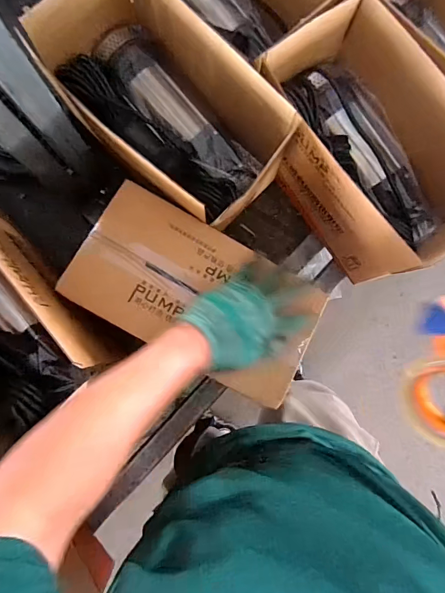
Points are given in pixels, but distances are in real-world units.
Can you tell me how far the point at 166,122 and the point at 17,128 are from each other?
0.725 feet

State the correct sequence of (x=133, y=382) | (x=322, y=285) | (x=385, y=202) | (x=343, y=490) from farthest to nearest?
1. (x=322, y=285)
2. (x=385, y=202)
3. (x=133, y=382)
4. (x=343, y=490)

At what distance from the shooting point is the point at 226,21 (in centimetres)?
61.7

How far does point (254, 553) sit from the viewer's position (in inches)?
10.73

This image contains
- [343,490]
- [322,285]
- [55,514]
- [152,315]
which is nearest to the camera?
[55,514]

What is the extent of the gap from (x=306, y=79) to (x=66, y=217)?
1.472 ft

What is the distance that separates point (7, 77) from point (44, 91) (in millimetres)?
47

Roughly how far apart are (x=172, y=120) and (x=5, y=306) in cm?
38.0

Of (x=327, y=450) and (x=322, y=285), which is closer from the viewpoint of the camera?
(x=327, y=450)

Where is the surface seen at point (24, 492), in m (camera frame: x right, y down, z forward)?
(-0.152, 0.149, 0.298)

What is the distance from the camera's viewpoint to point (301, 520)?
0.988ft

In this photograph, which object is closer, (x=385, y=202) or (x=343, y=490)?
(x=343, y=490)

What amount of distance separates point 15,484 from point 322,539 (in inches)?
9.17

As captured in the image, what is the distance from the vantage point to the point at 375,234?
18.91 inches

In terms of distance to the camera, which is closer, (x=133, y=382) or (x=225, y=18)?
(x=133, y=382)

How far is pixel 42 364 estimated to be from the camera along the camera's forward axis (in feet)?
1.753

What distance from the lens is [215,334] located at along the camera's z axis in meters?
0.452

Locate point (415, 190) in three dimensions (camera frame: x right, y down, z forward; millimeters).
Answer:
(311, -172, 581)

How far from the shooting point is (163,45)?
571 millimetres

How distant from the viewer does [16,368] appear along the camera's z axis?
1.707 feet

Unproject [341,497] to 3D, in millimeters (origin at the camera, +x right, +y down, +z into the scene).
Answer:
(105, 175, 337)

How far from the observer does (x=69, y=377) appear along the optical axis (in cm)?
54.9

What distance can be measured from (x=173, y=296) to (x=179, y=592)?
32.6cm
